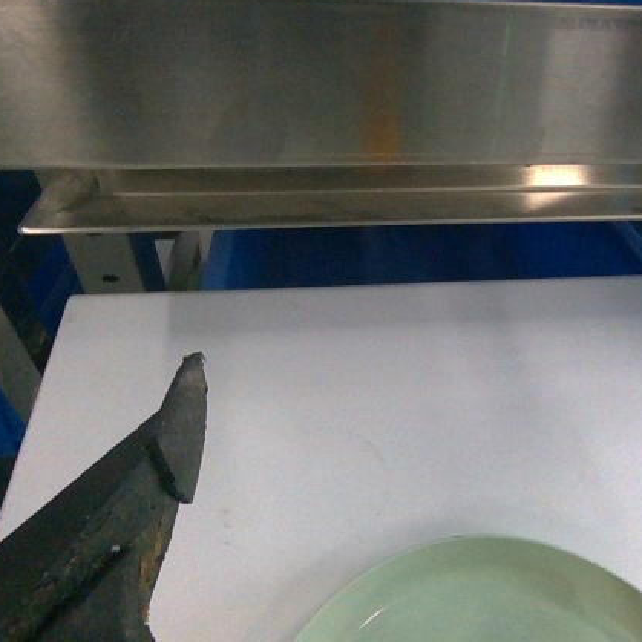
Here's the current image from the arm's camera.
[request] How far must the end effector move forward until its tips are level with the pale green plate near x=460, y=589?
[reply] 7.8 cm
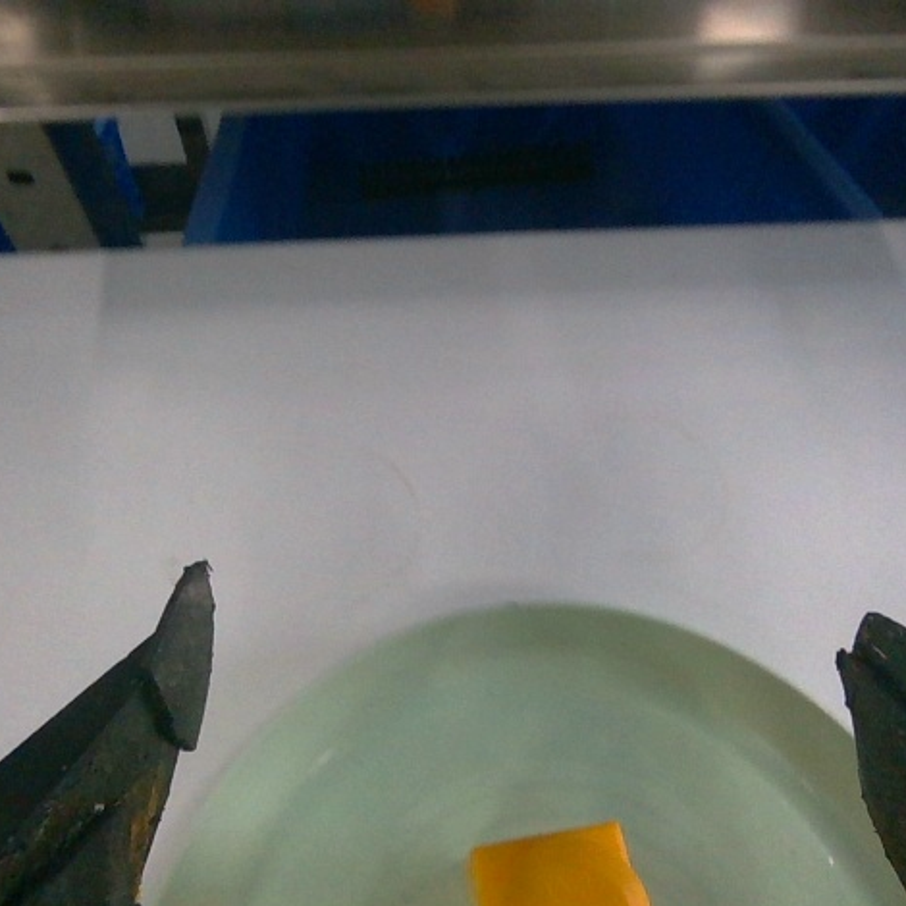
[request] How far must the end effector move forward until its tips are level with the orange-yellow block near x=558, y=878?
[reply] 0.6 cm
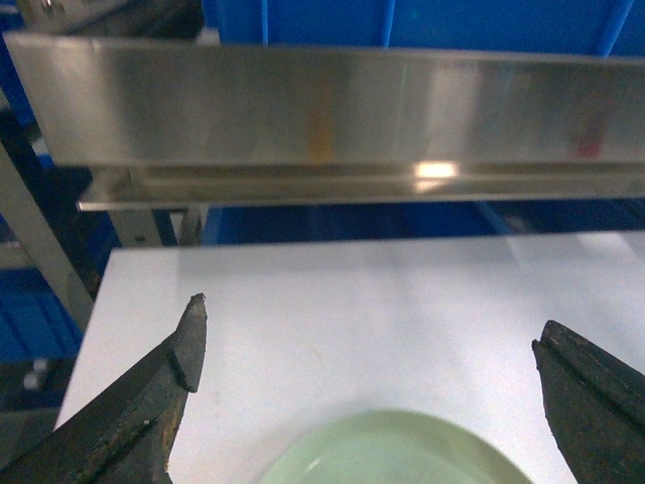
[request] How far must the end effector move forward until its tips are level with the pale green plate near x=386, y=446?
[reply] 7.7 cm
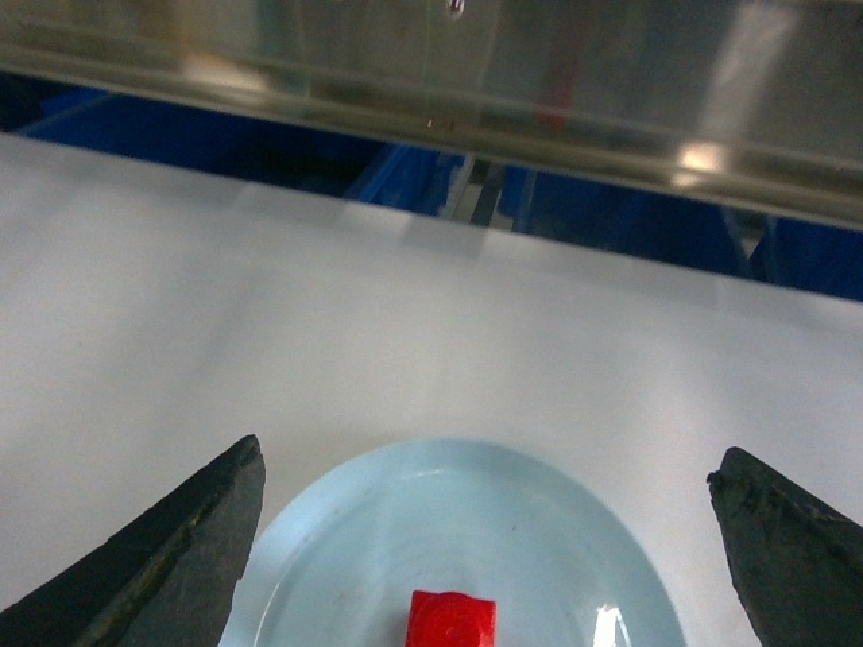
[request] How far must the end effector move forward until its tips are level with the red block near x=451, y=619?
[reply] 2.8 cm
